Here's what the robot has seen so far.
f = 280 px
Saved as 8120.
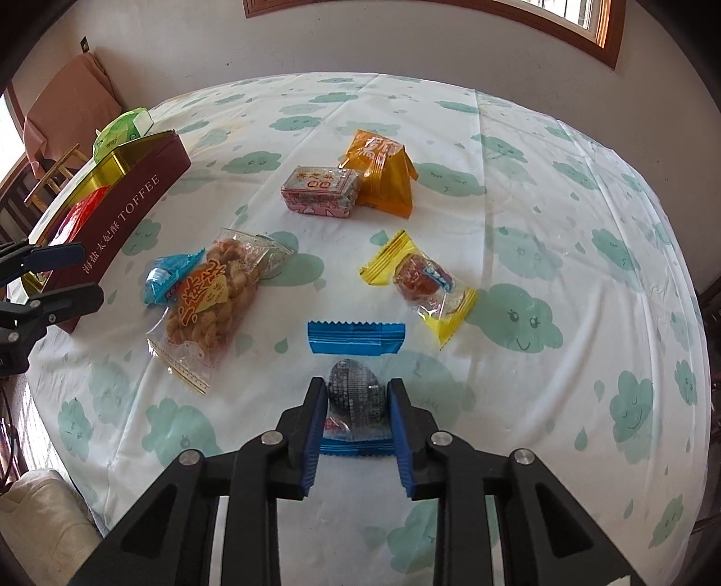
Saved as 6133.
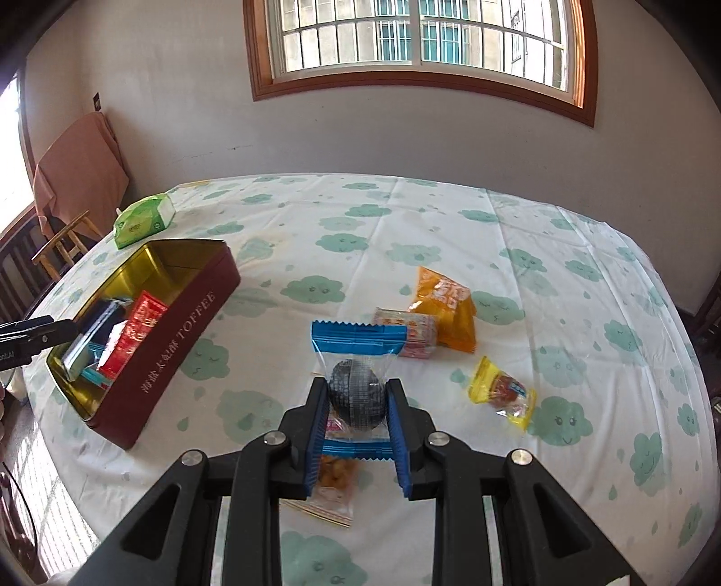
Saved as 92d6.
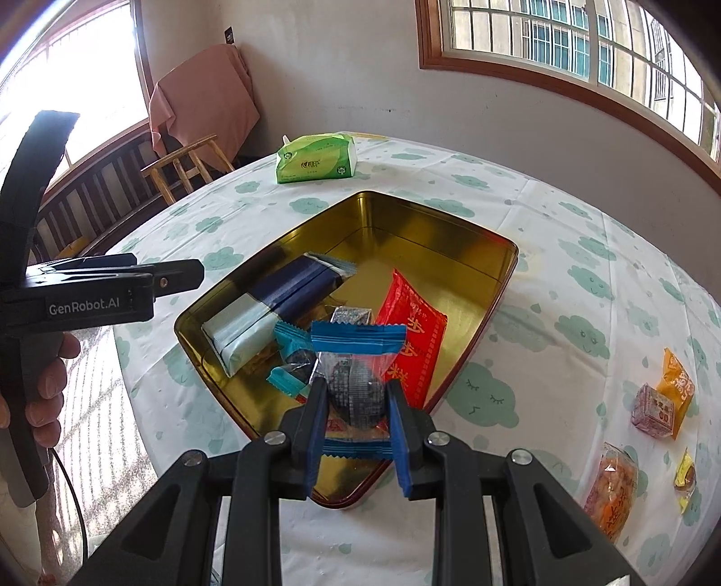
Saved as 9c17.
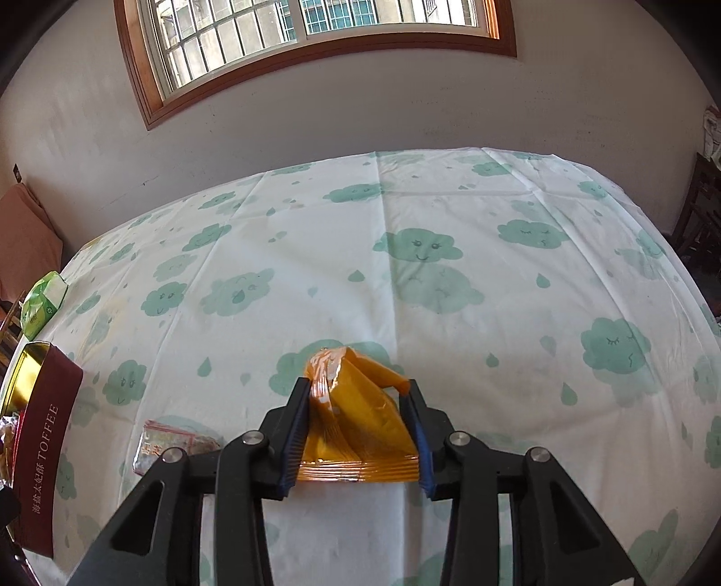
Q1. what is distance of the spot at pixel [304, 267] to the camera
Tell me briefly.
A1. Approximately 21.0 cm.

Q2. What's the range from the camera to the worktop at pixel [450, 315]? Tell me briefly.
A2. Close to 15.9 cm.

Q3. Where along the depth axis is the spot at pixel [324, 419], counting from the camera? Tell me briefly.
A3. About 9.9 cm.

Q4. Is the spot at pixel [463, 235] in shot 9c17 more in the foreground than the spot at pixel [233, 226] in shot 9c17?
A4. Yes.

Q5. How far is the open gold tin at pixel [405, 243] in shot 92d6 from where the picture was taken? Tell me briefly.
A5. Estimated at 28.8 cm.

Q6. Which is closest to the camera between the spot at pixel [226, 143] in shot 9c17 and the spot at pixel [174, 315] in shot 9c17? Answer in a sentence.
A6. Pretty sure it's the spot at pixel [174, 315] in shot 9c17.

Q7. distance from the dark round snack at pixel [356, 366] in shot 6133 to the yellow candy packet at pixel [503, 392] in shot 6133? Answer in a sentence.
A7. It's about 11.8 cm.

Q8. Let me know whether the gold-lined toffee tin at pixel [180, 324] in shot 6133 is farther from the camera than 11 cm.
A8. Yes.

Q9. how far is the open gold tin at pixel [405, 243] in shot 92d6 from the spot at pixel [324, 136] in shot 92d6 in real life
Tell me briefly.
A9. Estimated: 27.4 cm.

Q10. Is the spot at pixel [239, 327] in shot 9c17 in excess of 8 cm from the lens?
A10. Yes.

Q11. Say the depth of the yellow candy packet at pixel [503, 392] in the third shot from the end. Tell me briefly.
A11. Roughly 16.6 cm from the viewpoint.

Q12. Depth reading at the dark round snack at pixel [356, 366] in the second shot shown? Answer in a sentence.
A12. The depth is 11.5 cm.

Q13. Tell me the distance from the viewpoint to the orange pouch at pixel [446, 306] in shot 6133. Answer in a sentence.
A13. It's 21.9 cm away.

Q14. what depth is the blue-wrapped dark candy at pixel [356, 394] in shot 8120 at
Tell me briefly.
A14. Maybe 11.0 cm.

